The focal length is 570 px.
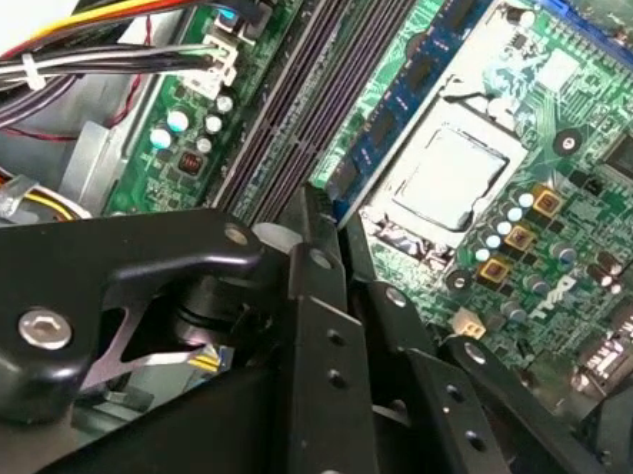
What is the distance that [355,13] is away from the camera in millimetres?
206

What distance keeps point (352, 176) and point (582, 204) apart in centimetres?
13.4

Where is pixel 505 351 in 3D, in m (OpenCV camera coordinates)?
(0.094, 0.058, 0.286)

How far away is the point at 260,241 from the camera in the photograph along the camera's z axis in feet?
0.397

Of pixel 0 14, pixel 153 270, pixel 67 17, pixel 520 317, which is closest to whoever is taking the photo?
pixel 153 270

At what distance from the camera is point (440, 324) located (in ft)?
0.899

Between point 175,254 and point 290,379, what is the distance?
0.034m

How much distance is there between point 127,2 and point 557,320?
0.236m

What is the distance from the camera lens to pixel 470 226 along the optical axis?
0.246m

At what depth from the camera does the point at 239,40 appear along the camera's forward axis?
20.3cm

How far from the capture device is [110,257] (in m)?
0.090

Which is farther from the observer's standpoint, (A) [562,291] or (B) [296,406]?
(A) [562,291]

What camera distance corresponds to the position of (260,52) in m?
0.208

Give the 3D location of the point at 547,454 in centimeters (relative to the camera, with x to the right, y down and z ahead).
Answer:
(4.1, 3.9, 10.2)

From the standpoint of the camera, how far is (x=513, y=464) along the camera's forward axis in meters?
0.107

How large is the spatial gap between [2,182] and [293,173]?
0.110 metres

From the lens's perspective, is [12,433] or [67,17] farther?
[67,17]

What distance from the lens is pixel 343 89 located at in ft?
0.716

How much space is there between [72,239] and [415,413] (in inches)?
2.49

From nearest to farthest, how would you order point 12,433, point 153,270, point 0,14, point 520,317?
1. point 12,433
2. point 153,270
3. point 0,14
4. point 520,317

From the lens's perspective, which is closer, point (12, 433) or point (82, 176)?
point (12, 433)

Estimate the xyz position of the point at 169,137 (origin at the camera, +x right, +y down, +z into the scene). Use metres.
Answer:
(-0.056, -0.038, 0.215)

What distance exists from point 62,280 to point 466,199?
0.621ft
